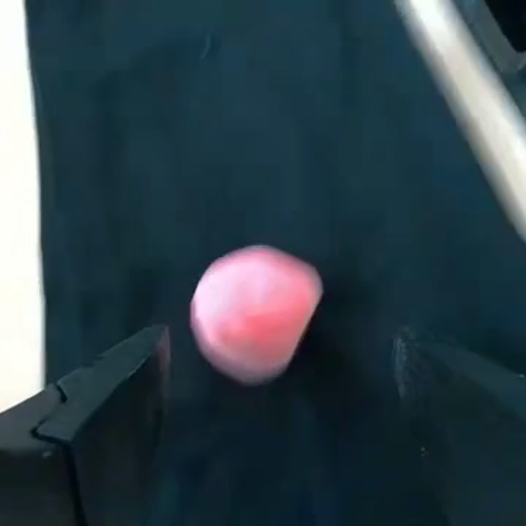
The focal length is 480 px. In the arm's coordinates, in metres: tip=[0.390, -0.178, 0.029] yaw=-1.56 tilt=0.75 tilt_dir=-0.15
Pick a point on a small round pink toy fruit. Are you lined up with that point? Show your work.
Small round pink toy fruit: at (256, 297)
Where the gripper would land if lowered vertically: (276, 365)
Error right in the image ≈ -0.007 m
Error up in the image ≈ 0.016 m
Image right, in the arm's axes = (cos(yaw), sin(yaw)) = (cos(-1.56), sin(-1.56)) = (0.011, -1.000)
Image up, in the arm's axes = (-sin(yaw), cos(yaw)) = (1.000, 0.011)
Move = error right · image right + error up · image up = -0.007 · (0.011, -1.000) + 0.016 · (1.000, 0.011) = (0.016, 0.007) m
Target = tip + move = (0.390, -0.178) + (0.016, 0.007) = (0.406, -0.171) m
Length of the move = √(0.016² + 0.007²) = 0.017 m
Lined up (within 0.02 m)? 0.017 < 0.02, so yes
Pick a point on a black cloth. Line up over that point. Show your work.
Black cloth: at (247, 124)
Where the gripper would land if lowered vertically: (276, 365)
Error right in the image ≈ -0.006 m
Error up in the image ≈ 0.088 m
Image right, in the arm's axes = (cos(yaw), sin(yaw)) = (cos(-1.56), sin(-1.56)) = (0.011, -1.000)
Image up, in the arm's axes = (-sin(yaw), cos(yaw)) = (1.000, 0.011)
Move = error right · image right + error up · image up = -0.006 · (0.011, -1.000) + 0.088 · (1.000, 0.011) = (0.088, 0.007) m
Target = tip + move = (0.390, -0.178) + (0.088, 0.007) = (0.478, -0.171) m
Length of the move = √(0.088² + 0.007²) = 0.088 m
Lined up to begin with (within 0.02 m)? 0.088 ≥ 0.02, so no
